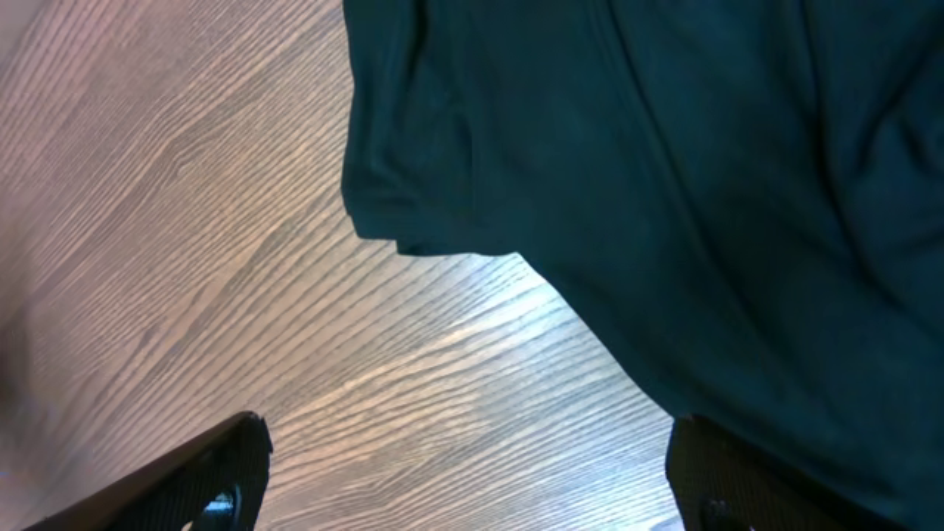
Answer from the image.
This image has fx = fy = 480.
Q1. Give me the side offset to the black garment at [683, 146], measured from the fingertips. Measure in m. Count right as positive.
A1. +0.107

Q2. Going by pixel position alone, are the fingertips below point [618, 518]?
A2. no

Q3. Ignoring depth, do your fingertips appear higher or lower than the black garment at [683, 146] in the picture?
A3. lower

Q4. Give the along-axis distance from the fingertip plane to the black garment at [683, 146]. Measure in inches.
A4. 6.7

